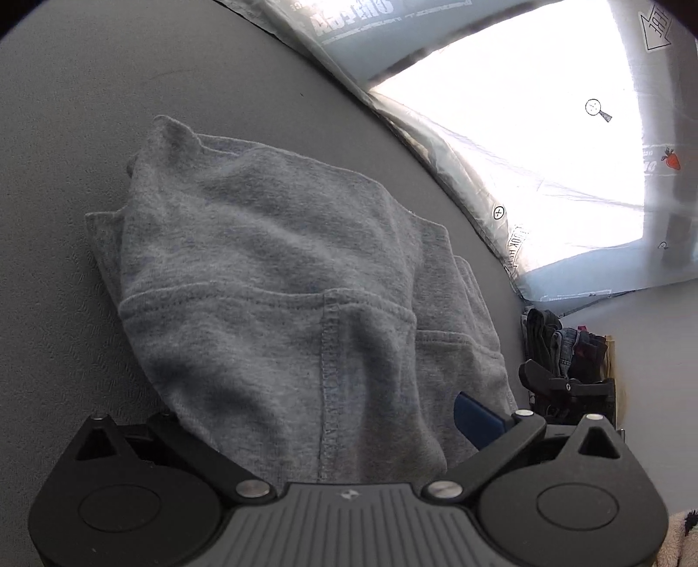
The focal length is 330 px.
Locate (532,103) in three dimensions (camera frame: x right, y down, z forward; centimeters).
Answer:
(21.8, -25.4, 28.1)

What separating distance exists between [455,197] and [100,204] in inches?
19.17

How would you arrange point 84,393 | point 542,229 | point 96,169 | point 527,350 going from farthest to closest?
point 527,350 → point 542,229 → point 96,169 → point 84,393

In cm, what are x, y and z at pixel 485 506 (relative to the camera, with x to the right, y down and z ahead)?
(2.7, 3.7, 5.2)

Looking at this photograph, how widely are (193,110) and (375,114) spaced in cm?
25.3

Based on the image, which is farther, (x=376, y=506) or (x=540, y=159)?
(x=540, y=159)

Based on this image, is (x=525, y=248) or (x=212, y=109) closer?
(x=212, y=109)

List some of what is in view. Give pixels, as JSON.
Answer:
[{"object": "grey table", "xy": [57, 144]}, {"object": "folded grey sweatpants", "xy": [271, 271]}]

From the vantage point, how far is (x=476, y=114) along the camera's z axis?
12.47 inches

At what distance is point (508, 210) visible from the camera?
487 millimetres

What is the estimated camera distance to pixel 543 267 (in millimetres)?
629

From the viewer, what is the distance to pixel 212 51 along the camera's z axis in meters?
0.23

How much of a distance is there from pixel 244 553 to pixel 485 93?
0.42 meters

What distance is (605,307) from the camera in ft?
2.46

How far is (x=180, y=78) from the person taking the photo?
203 millimetres

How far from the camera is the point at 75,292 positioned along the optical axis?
0.12 meters

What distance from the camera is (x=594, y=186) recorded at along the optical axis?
0.38m

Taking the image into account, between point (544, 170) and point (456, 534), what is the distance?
49.0cm
